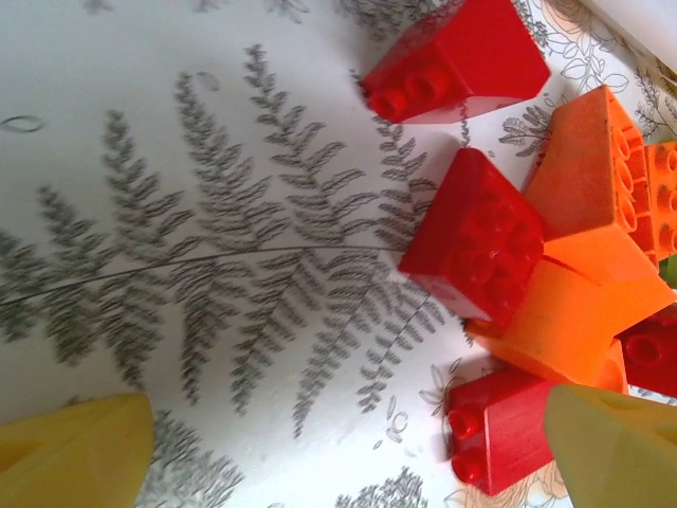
If motion from the table covering at pixel (213, 266)'s position to the red legos at pixel (476, 238)'s position continued one more equal step, would it end up to the left or right of the red legos at pixel (476, 238)?
A) left
B) right
=> B)
If image x increased to the left instead, would the x of the red legos at pixel (476, 238) minus the x of the table covering at pixel (213, 266) be negative or positive?
A) negative
B) positive
=> A)
